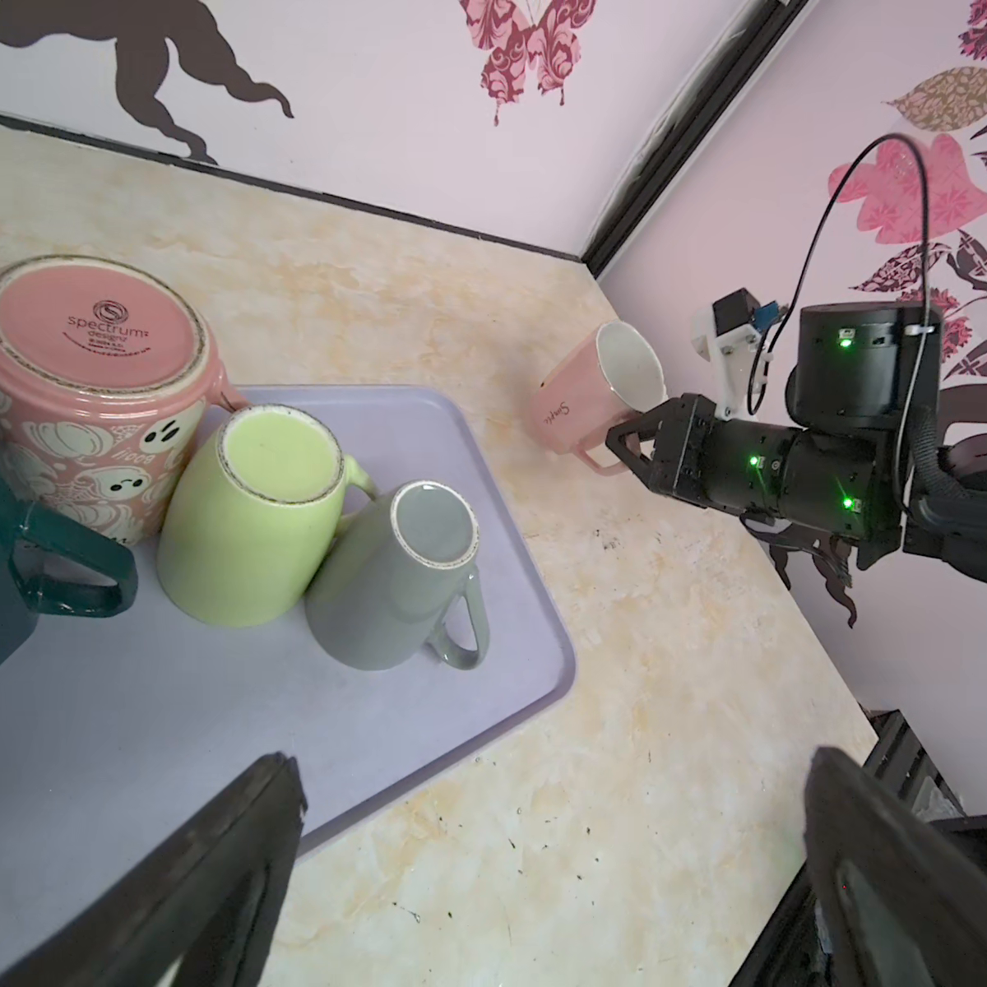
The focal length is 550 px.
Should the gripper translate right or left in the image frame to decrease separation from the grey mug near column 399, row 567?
left
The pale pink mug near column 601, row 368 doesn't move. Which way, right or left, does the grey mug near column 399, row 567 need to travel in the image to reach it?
right
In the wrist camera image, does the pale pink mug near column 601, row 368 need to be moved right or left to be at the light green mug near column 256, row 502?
left
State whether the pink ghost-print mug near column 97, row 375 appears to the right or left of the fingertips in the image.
left
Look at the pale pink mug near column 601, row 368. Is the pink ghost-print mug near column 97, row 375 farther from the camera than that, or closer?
closer
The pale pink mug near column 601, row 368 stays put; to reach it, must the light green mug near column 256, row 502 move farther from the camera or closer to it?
farther
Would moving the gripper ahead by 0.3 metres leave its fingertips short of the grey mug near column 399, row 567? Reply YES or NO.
NO
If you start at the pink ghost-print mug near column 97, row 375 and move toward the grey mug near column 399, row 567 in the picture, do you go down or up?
down
